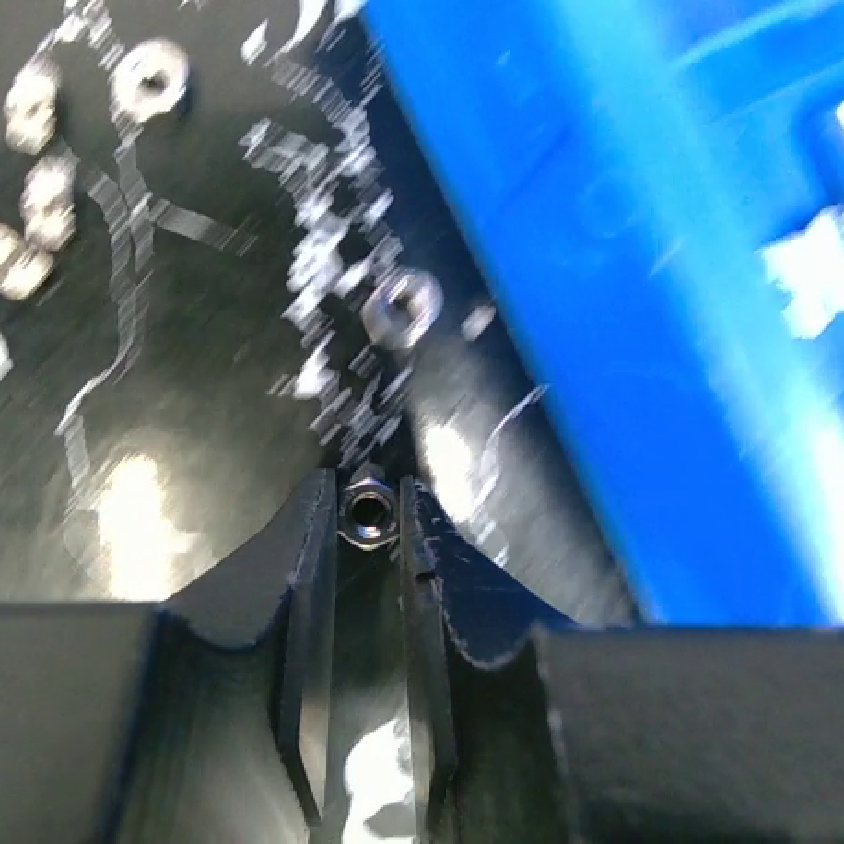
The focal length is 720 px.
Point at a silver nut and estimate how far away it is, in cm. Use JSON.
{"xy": [150, 80], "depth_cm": 14.9}
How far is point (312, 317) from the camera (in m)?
0.152
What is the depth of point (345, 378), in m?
0.153
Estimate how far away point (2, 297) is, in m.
0.149
